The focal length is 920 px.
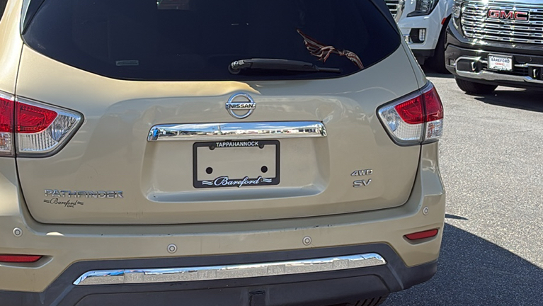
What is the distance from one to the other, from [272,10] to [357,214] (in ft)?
2.86

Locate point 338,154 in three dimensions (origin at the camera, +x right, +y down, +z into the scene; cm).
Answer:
(26, 1, 356)

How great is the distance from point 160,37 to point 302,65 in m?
0.56

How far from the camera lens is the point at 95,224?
11.0 ft

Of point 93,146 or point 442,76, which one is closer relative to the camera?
point 93,146

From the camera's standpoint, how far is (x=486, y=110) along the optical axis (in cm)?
1073

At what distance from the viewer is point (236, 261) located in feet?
11.3

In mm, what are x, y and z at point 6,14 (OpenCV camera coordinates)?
(-1051, -548, 3627)

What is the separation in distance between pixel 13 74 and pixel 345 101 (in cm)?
125

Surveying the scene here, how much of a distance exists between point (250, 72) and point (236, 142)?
0.28m

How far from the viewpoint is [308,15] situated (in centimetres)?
369

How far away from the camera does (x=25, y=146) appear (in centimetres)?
330

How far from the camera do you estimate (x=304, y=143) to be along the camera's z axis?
11.6 ft

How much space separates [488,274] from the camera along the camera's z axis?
17.2 ft

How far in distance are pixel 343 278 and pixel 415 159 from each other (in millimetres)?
586

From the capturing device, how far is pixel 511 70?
1071 centimetres

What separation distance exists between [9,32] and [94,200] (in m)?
0.74

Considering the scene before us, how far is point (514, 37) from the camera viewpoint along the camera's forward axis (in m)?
10.7

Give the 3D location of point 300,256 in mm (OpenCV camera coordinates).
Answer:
(110, 393, 3528)

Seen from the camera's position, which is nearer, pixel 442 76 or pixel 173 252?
pixel 173 252

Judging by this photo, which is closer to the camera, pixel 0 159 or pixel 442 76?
pixel 0 159
